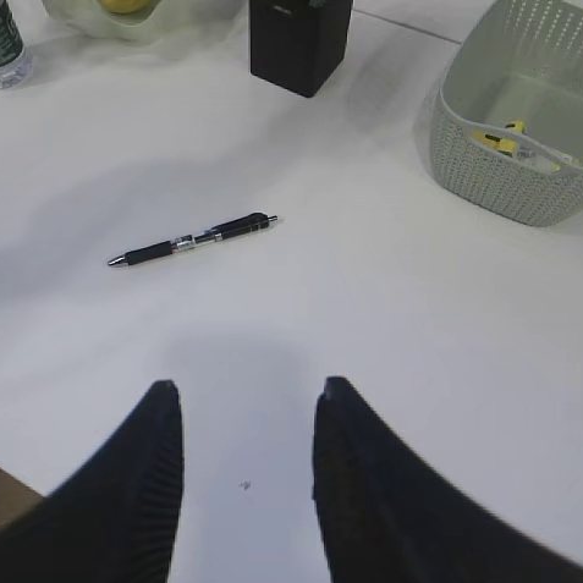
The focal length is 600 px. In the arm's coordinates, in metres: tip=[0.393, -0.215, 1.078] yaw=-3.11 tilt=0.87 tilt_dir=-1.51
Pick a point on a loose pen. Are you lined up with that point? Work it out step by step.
Loose pen: at (192, 240)
Spot straight below the gripper: (253, 506)
Gap right in the image ≈ -0.047 m
Gap up in the image ≈ 0.209 m
Image right, in the arm's axes = (cos(yaw), sin(yaw)) = (cos(-3.11), sin(-3.11)) = (-1.000, -0.032)
Image up, in the arm's axes = (-sin(yaw), cos(yaw)) = (0.032, -1.000)
Move = gap right * image right + gap up * image up = -0.047 * (-1.000, -0.032) + 0.209 * (0.032, -1.000) = (0.054, -0.207) m
Target = tip + move = (0.393, -0.215) + (0.054, -0.207) = (0.447, -0.422) m
Distance to move = sqrt(0.054^2 + (-0.207)^2) = 0.214 m
Lined up (within 0.02 m)? 0.214 >= 0.02, so no
